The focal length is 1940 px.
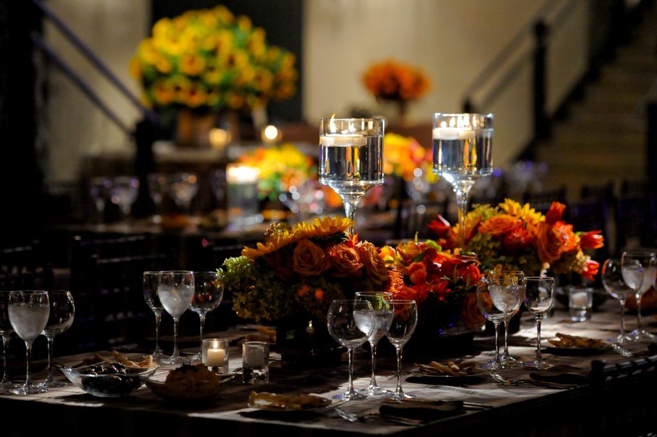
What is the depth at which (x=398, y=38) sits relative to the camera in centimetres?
2392

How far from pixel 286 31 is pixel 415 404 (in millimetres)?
20406

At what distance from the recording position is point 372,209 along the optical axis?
39.9 ft

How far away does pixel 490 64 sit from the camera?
2284 centimetres

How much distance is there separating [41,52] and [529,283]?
31.8 feet

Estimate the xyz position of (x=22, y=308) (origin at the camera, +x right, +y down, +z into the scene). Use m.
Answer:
(-0.64, 0.19, 4.07)

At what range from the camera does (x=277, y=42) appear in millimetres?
23716

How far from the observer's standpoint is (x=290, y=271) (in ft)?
14.5

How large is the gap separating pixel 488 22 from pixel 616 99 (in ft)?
7.58

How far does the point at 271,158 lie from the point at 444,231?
19.0 ft

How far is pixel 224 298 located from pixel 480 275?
1.51 metres

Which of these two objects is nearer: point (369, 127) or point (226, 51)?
point (369, 127)

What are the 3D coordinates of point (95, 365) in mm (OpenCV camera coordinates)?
(-499, 315, 4175)

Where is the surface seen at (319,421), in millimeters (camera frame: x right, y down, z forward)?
(-16, 377, 3614)

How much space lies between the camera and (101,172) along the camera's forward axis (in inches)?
595

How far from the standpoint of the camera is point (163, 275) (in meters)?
4.59

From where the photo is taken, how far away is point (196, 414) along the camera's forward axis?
367 centimetres

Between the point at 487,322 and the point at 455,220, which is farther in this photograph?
the point at 455,220

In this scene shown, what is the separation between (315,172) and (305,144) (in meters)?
6.90

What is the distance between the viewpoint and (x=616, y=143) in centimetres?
2051

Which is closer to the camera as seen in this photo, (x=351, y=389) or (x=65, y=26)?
(x=351, y=389)

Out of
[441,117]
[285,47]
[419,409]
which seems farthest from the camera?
[285,47]

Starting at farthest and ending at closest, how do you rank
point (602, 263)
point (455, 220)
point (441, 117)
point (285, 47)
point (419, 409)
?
point (285, 47), point (455, 220), point (602, 263), point (441, 117), point (419, 409)
